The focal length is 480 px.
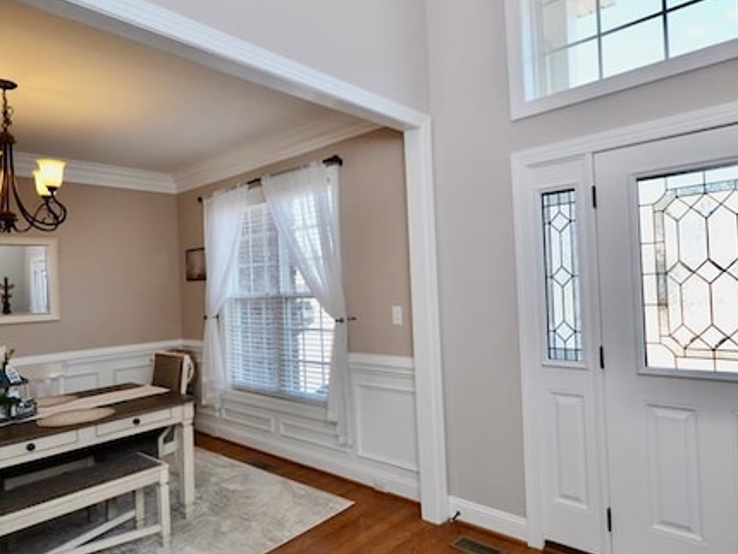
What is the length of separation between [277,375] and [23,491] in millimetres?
1912

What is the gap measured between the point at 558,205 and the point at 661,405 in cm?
104

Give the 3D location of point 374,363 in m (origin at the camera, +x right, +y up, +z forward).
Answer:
(0.04, -0.60, 3.34)

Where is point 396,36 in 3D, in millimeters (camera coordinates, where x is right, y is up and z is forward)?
(162, 1361, 2708)

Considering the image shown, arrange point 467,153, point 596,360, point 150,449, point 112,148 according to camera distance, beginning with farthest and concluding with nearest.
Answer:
point 112,148 > point 150,449 > point 467,153 > point 596,360

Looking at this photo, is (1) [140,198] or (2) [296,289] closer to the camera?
(2) [296,289]

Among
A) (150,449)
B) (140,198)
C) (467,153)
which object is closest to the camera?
(467,153)

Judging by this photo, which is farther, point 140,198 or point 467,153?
point 140,198

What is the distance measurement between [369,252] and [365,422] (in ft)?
3.96

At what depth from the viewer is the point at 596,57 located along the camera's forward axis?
7.79 ft

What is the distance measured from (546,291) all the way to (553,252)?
0.68 feet

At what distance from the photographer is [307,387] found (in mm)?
3849

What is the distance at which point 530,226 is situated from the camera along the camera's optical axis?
245 centimetres

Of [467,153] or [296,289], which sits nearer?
[467,153]

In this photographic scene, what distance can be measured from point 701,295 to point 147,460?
297cm

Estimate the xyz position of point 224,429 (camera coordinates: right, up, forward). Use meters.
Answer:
(-1.35, -1.44, 4.60)

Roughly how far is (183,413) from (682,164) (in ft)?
9.82

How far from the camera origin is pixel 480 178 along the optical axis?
264 cm

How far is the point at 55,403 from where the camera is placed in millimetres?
3036

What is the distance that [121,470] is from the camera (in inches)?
104

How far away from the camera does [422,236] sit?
2.84m

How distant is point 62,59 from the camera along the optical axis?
2.56 meters

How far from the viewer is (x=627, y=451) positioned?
7.18 ft
